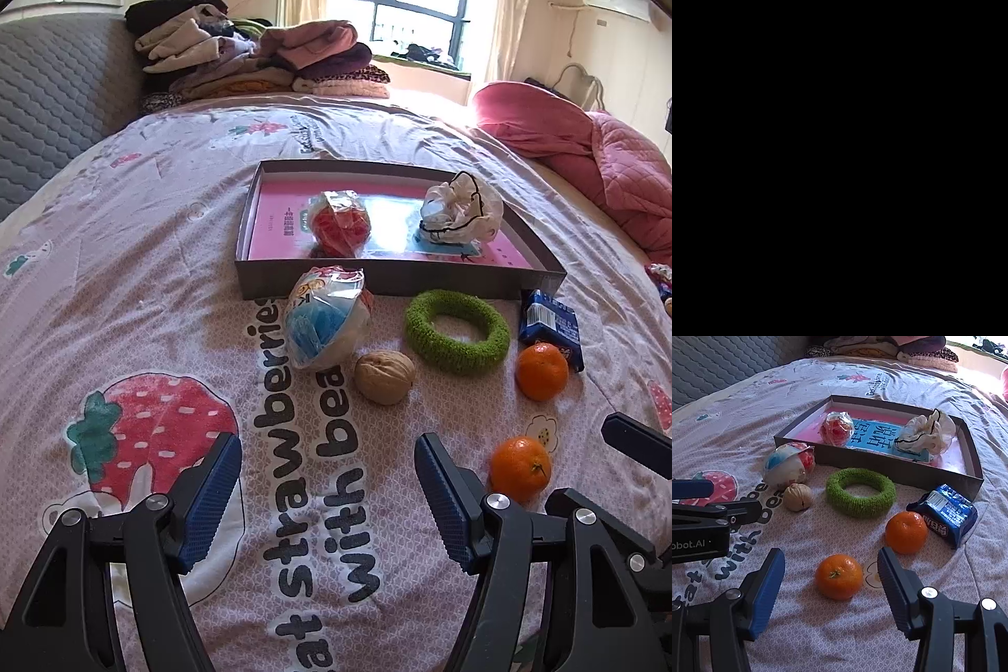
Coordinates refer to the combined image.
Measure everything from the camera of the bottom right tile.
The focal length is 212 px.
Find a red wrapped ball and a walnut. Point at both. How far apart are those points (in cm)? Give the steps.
Red wrapped ball: at (835, 429), depth ≈ 28.8 cm
Walnut: at (797, 497), depth ≈ 21.4 cm
Difference in the image plane ≈ 10.4 cm
Depth difference = 28.8 - 21.4 = 7.4 cm
Total distance = sqrt(difference in the image plane^2 + depth difference^2) = sqrt(10.4^2 + 7.4^2) = 12.8 cm
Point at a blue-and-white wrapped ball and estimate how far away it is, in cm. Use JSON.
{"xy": [789, 464], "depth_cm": 22.8}
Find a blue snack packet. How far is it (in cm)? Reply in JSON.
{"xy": [947, 514], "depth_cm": 19.3}
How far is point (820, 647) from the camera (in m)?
0.129
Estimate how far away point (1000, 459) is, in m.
0.306
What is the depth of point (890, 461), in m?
0.250
